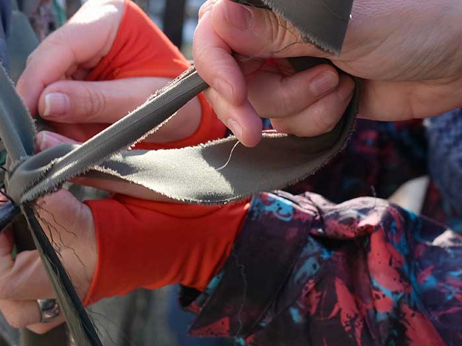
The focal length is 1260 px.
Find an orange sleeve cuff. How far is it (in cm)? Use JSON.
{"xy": [159, 244], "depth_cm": 76.0}
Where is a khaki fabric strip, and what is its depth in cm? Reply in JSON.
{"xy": [223, 154], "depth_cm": 74.0}
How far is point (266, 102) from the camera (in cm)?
73.0
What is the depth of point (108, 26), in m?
0.814
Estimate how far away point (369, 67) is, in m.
0.705
